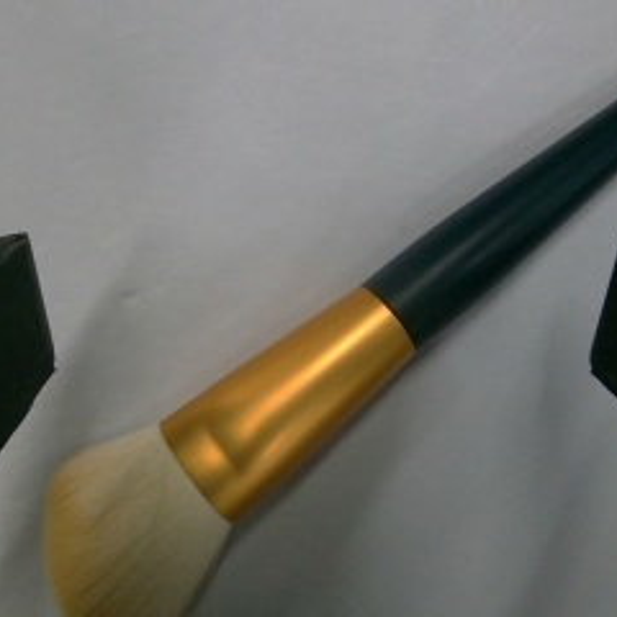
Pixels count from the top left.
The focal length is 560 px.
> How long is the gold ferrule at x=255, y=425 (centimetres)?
4.6
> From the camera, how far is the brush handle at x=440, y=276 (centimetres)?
10.6
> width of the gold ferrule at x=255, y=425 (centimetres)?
1.9
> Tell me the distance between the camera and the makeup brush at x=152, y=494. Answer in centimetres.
9.5
